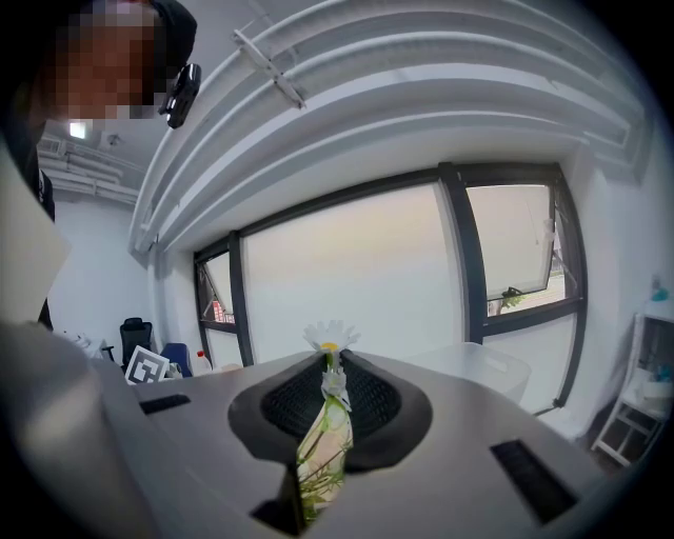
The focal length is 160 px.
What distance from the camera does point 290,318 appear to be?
1.081 meters

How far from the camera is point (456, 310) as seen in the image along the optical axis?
707 mm

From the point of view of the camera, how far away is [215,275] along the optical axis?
1.508m

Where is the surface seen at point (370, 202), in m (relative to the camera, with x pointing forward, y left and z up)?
(0.894, -0.193, 0.399)

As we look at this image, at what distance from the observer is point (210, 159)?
2.077 feet

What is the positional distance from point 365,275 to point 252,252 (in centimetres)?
96.8

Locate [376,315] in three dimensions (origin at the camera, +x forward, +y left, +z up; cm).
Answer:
(86.5, -21.8, -25.7)

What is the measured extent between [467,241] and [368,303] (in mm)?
608

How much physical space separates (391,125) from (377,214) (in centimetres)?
46.1

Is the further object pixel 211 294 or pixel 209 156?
pixel 211 294

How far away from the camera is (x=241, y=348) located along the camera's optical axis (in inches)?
46.71

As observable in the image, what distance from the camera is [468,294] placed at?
2.053 feet

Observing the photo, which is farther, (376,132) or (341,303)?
(341,303)

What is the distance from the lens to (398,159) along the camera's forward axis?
0.651 meters

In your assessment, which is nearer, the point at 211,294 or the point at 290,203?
the point at 290,203

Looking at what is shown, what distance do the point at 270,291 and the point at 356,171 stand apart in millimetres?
999

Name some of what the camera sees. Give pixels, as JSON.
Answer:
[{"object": "daisy", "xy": [330, 338]}]

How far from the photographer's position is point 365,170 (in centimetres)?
72.7
